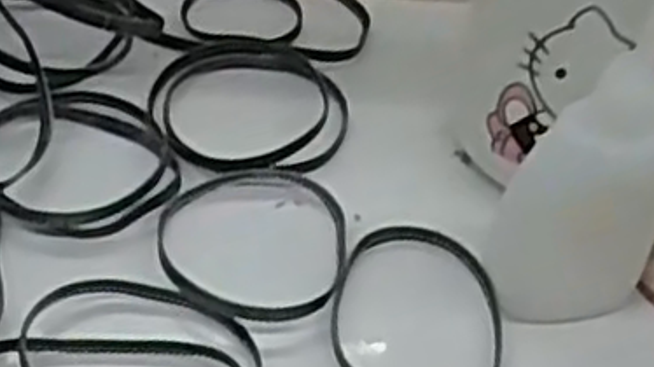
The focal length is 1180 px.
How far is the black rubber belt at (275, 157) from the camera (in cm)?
38.9
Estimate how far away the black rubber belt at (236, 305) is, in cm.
34.7
